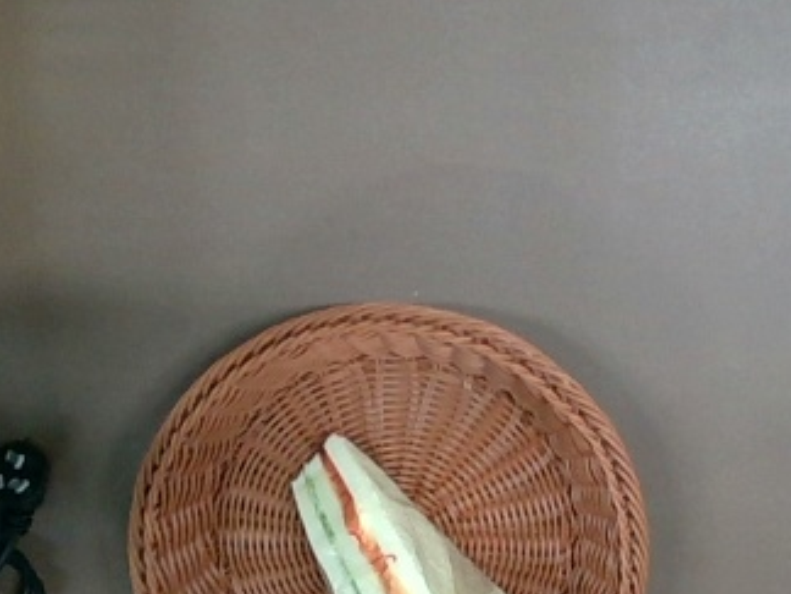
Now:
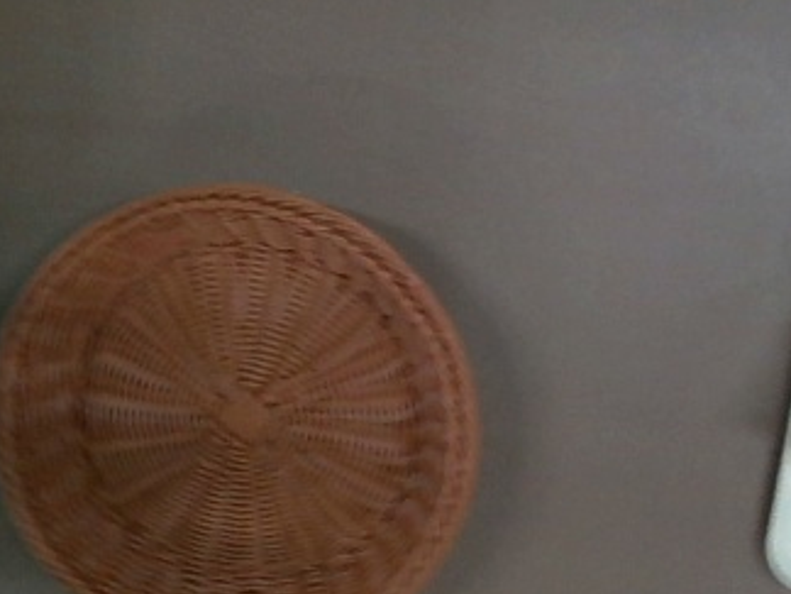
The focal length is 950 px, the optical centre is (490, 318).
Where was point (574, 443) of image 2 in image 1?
[734, 515]
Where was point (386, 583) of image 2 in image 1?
out of view
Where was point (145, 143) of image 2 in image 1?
[252, 262]
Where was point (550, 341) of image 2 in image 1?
[699, 414]
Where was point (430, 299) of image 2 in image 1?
[585, 397]
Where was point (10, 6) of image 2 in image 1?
[93, 137]
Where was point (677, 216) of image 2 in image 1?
out of view
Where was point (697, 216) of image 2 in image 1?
out of view
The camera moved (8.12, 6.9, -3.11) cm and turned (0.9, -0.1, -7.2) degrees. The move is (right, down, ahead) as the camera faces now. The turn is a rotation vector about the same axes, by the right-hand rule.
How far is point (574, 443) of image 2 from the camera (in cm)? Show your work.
In image 1: (734, 515)
Lens distortion: small
With the camera's turn undone = (734, 515) rotated by (-0.9, 0.1, 7.2) degrees = (709, 560)
Parallax in x = 709 - 574 = 135 px
Pixels from centre = 709 - 490 = 219 px
Depth = (focal length * move right - pixels from centre * move ahead) / parallax = (950 * 8.12 - 219 * (-3.11)) / 135 = (7714 - (-681.09)) / 135 = 8395.09 / 135 = 62.2 cm
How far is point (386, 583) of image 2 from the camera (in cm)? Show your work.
In image 1: out of view, so can't triangulate
Depth by eye: about 58.0 cm
